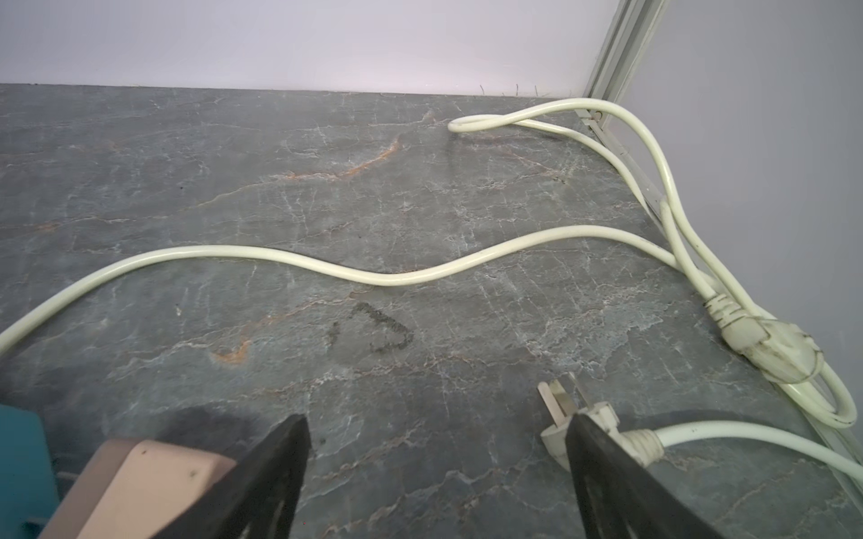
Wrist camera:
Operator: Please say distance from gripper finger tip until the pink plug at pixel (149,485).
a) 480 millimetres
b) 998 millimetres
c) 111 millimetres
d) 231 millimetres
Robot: c)
